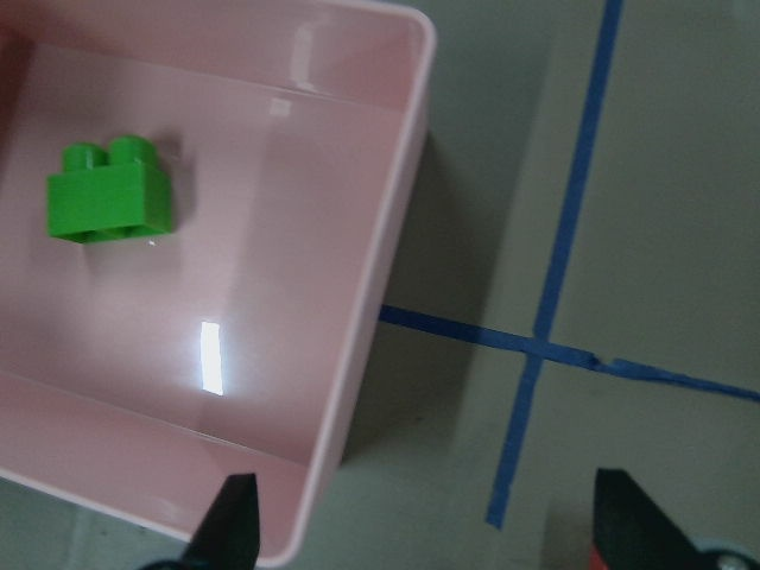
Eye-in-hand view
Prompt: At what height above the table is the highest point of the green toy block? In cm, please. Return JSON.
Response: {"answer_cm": 3.7}

